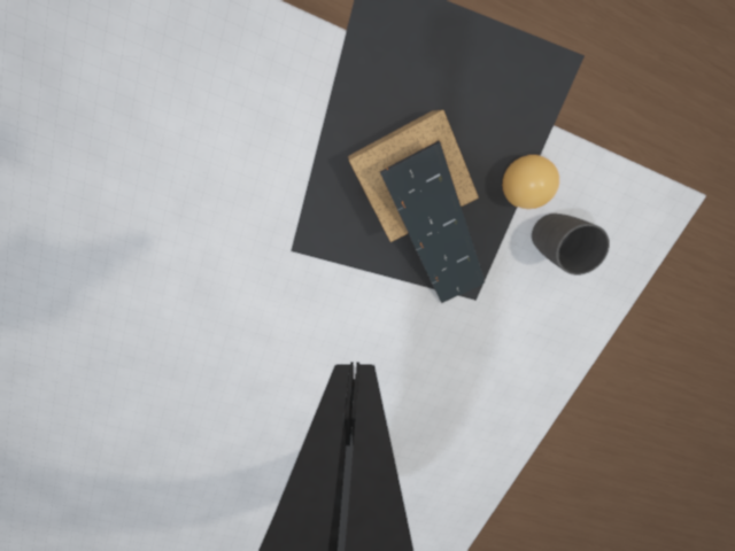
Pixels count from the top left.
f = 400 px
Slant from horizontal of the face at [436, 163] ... 22 deg
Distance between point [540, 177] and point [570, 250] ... 0.141 m
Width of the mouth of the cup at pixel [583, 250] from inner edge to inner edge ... 0.062 m
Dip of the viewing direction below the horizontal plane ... 68 deg
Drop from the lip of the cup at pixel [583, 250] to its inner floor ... 0.079 m
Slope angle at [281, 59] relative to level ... 0 deg
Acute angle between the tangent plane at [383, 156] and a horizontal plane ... 0 deg
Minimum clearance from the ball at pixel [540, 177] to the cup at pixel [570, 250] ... 0.029 m
